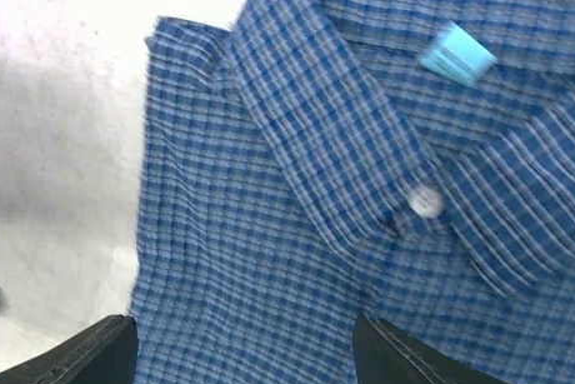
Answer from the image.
1. What's the physical length of the light blue neck label, in millimetres?
22 mm.
2. What's the distance from my viewpoint to the light blue neck label, in millimetres?
177 mm.
